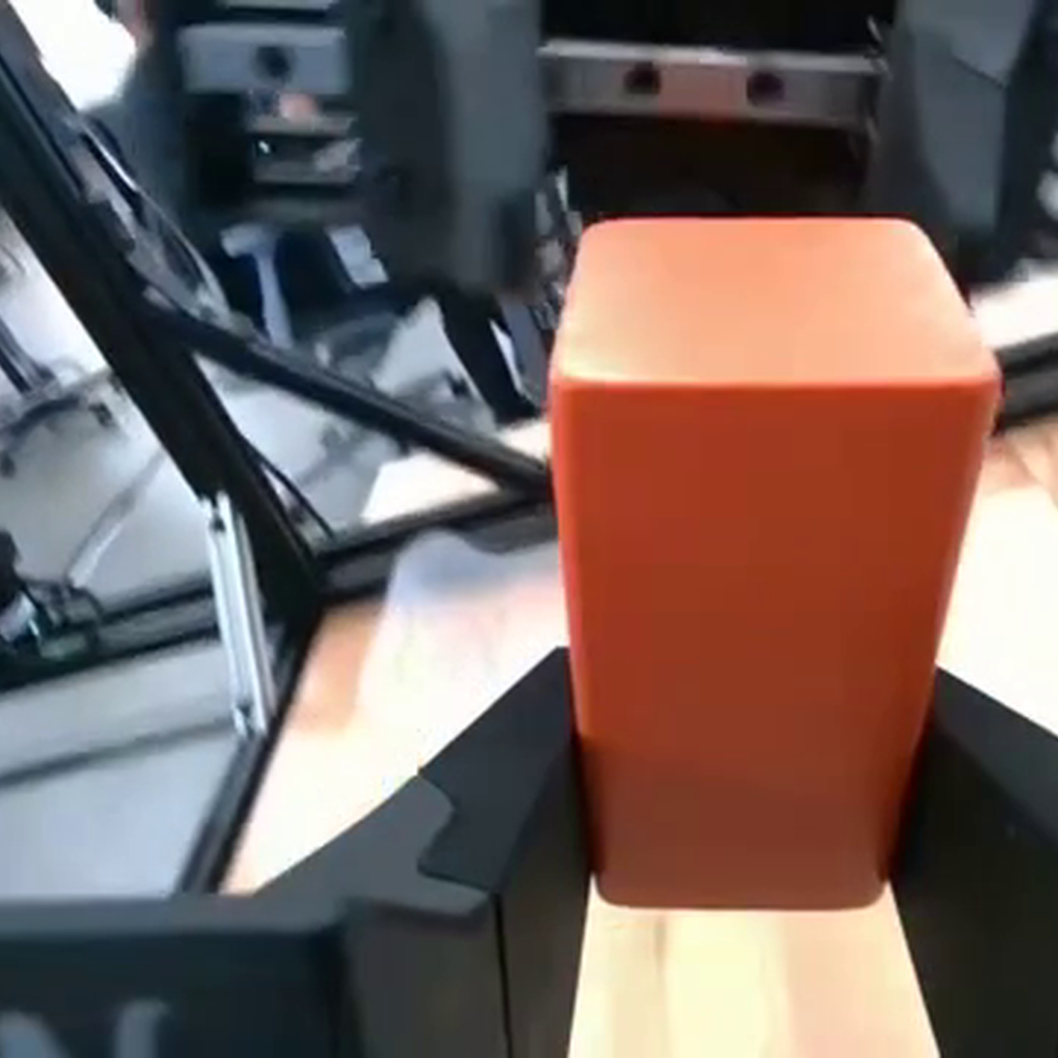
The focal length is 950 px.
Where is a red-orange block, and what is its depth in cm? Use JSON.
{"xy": [771, 501], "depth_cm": 7.1}
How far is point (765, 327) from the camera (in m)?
0.071
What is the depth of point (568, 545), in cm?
7.5
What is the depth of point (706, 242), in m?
0.084
